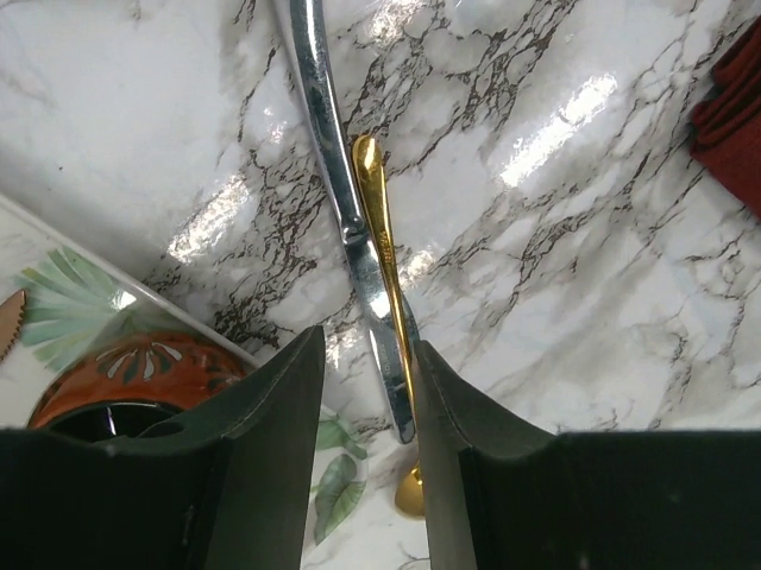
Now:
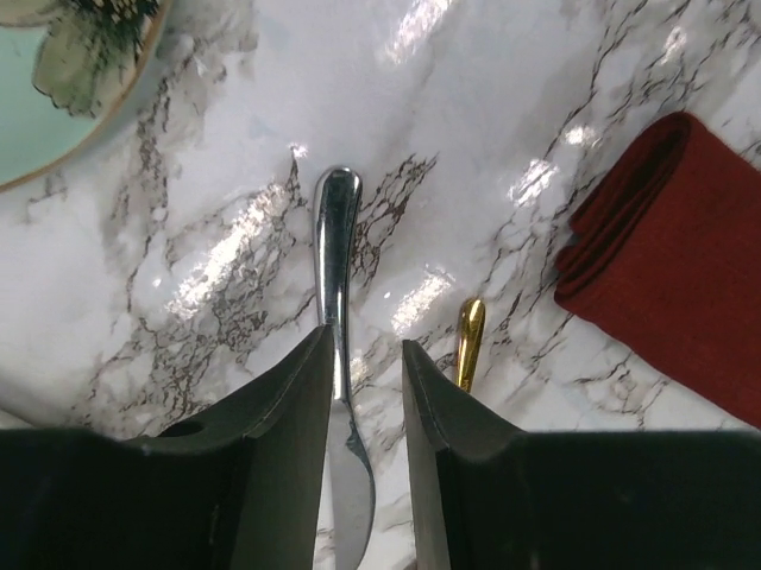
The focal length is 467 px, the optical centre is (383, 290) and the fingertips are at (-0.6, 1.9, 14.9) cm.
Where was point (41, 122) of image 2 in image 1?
out of view
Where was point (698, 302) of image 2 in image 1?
out of view
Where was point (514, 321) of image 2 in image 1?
[638, 184]
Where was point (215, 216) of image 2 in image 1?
[349, 31]
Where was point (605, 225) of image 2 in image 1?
[754, 73]
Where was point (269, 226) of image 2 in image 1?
[406, 48]
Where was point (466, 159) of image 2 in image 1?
out of view
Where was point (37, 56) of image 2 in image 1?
out of view
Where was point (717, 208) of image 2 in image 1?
out of view
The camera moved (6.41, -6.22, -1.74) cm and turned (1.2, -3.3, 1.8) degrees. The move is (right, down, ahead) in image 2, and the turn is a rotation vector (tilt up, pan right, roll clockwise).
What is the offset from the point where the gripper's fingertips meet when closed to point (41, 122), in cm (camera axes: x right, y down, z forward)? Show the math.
Same point in image 1: out of view, so can't triangulate
Depth ≈ 16.1 cm
Right of the camera ≈ -12.0 cm
Down from the camera ≈ -5.9 cm
Offset = (right, down, depth) − fingertips = (-12.0, -5.9, 16.1) − (-0.6, 1.9, 14.9) = (-11.4, -7.8, 1.2) cm
If I closed now, would that point be between the fingertips? no
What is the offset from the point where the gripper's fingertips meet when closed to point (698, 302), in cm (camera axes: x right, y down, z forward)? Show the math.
Same point in image 1: out of view, so can't triangulate
Depth ≈ 19.9 cm
Right of the camera ≈ 13.6 cm
Down from the camera ≈ 0.5 cm
Offset = (right, down, depth) − fingertips = (13.6, 0.5, 19.9) − (-0.6, 1.9, 14.9) = (14.2, -1.4, 5.0) cm
If I closed now, would that point be between the fingertips? no
